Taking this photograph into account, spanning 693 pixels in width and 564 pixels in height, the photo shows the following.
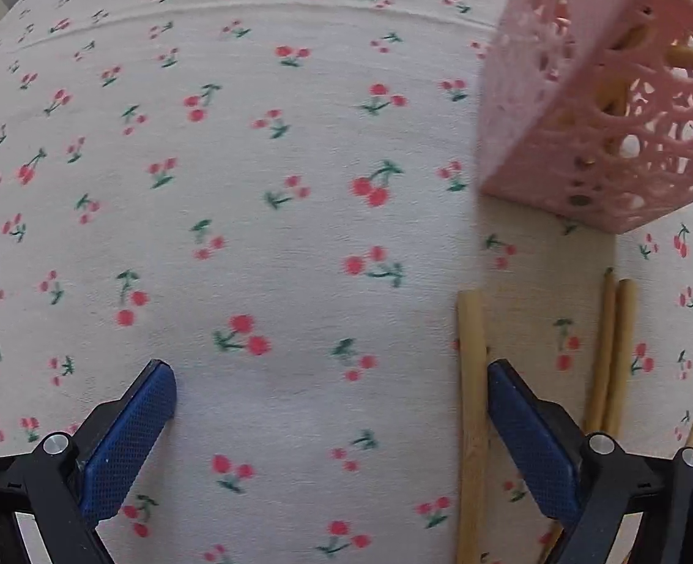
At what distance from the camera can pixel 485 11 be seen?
139 millimetres

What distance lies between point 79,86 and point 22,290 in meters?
0.097

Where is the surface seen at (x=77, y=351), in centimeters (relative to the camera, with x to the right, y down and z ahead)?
(-9.4, 2.6, 10.7)

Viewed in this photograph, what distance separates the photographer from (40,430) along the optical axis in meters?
0.100

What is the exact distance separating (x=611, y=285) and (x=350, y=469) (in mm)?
113

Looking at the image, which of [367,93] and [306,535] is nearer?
[306,535]

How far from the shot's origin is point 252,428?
4.21 inches

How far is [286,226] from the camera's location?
0.118 meters

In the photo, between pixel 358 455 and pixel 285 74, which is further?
pixel 285 74

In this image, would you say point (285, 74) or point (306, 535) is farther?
point (285, 74)

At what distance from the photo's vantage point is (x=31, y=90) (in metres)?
0.126

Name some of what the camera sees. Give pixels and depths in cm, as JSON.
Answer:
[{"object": "pink holder", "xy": [605, 131], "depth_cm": 6.9}, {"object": "tabletop", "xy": [239, 137], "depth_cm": 12.3}]

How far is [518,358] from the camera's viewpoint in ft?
0.376

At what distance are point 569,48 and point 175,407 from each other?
0.468 ft

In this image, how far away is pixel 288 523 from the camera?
102 mm

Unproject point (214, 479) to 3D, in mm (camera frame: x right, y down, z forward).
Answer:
(-41, 63, 103)

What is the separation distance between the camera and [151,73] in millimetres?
127

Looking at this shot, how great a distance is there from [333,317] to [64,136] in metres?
0.139
